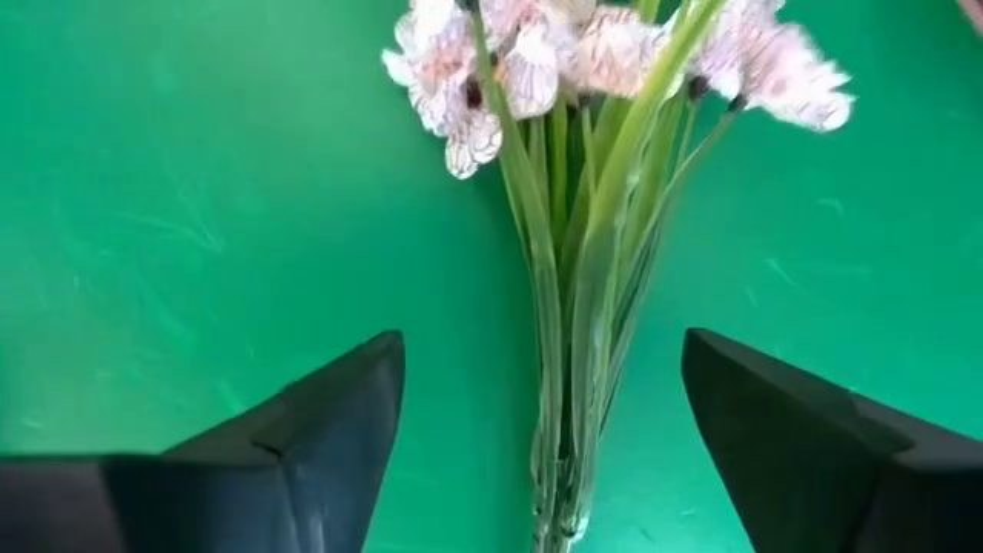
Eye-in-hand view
**Question:** By how much, and which way, is the pale white-pink spray seen at (598, 62) off to the side of the gripper?
**Answer:** 0.6 inches right

**Question:** Determine if the end effector, advanced 2 inches along its pointing direction, would still be short of the pale white-pink spray seen at (598, 62).
(A) No
(B) Yes
**Answer:** A

**Question:** how far up or down should you move the gripper, in its own frame, to line up on the pale white-pink spray seen at (598, 62)?
(A) 2.4 inches up
(B) 2.4 inches down
**Answer:** A

